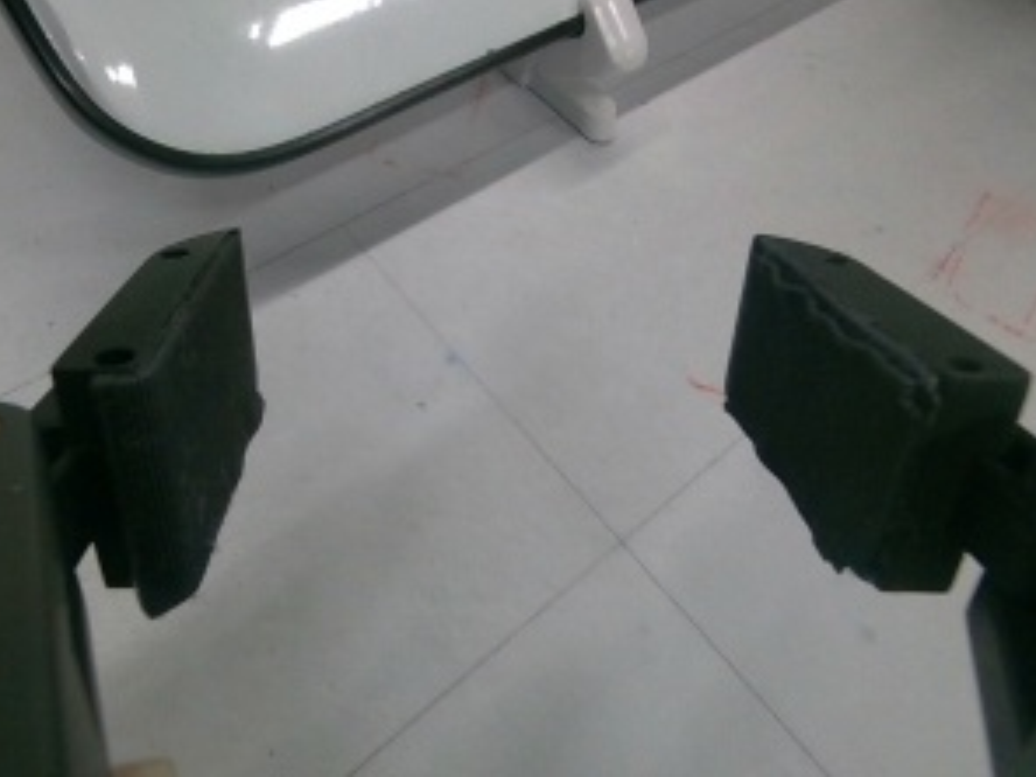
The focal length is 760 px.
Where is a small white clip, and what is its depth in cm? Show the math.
Pixel: (575, 71)
Opposite edges: (559, 110), (636, 11)
Apparent span = √((636 - 559)² + (110 - 11)²) = 125 px
Physical span ≈ 3.1 cm
Depth = focal length × physical span / apparent span = 760 × 3.1 / 125 = 18.8 cm
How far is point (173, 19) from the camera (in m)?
0.133
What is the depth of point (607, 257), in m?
0.179
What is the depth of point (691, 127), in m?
0.206
